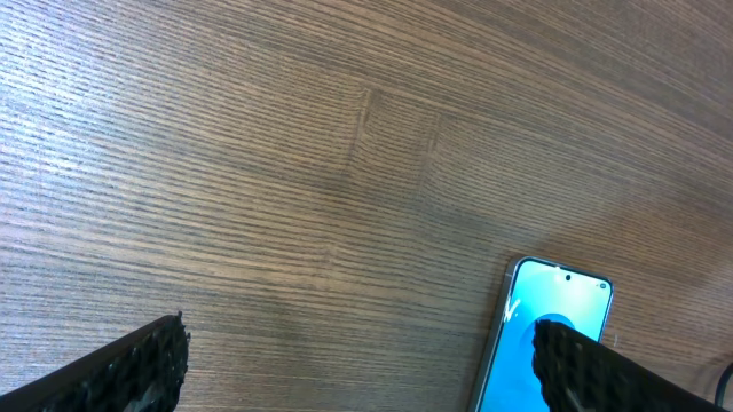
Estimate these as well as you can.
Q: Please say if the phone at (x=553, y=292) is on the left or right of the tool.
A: Right.
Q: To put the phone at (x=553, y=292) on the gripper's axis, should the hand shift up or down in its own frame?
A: Down.
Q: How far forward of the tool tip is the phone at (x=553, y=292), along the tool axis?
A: 8.8 cm.
